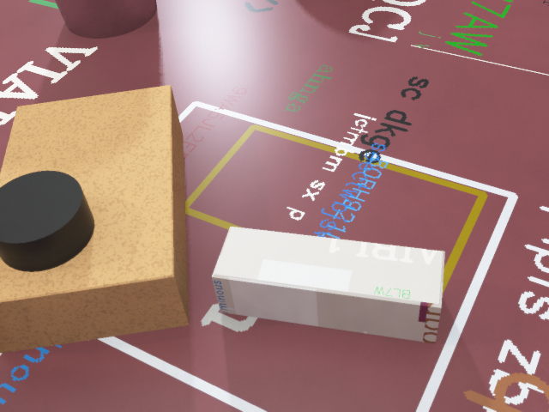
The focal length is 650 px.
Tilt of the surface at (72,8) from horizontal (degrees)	86°
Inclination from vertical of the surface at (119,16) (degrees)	5°
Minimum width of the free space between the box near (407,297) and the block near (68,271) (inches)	0.4 inches
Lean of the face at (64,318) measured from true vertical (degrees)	0°
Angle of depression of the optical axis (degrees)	46°
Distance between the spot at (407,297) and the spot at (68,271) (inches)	4.3 inches
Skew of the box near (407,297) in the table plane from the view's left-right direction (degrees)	13°
